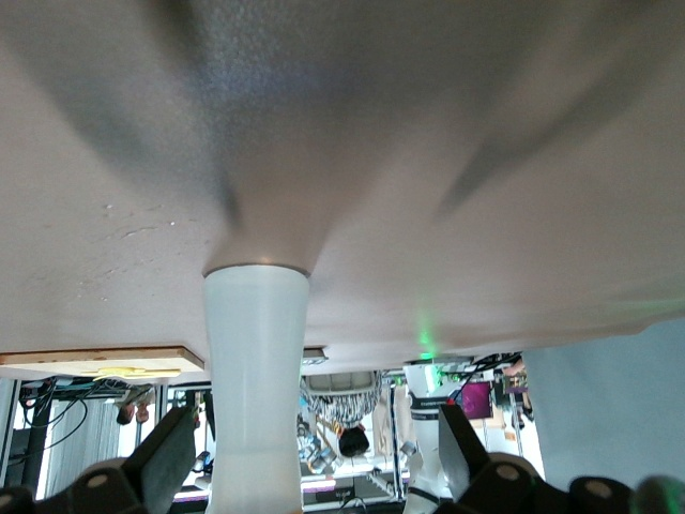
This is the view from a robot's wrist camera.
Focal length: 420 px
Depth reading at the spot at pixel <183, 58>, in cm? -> 9.5
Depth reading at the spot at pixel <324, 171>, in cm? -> 15.0
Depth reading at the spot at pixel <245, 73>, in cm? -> 10.1
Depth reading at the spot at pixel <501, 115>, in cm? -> 12.3
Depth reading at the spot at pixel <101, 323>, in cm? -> 40.7
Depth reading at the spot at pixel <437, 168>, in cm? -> 15.2
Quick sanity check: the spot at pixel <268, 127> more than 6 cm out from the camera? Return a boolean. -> true
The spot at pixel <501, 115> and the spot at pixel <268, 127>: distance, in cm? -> 6.9
